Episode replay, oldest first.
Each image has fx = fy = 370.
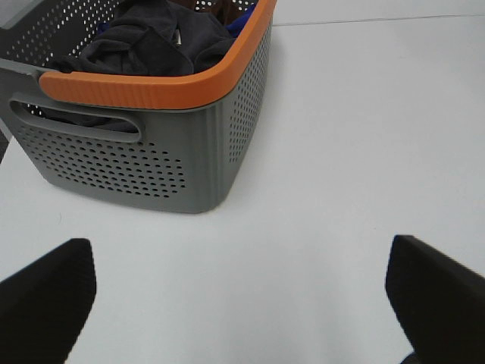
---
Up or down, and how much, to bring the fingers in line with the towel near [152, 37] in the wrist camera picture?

About 0.056 m up.

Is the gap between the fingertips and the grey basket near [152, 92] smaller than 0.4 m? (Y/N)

Y

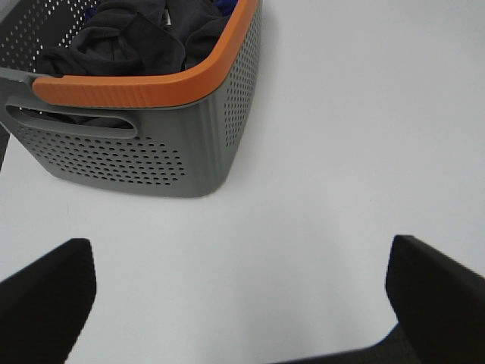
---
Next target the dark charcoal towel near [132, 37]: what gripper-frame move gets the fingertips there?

You'd move 0.128 m to the left, 0.055 m up and 0.391 m forward.

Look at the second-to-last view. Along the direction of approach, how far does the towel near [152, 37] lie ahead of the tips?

0.382 m in the pointing direction.

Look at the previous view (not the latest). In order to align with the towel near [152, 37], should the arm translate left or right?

My answer: left.

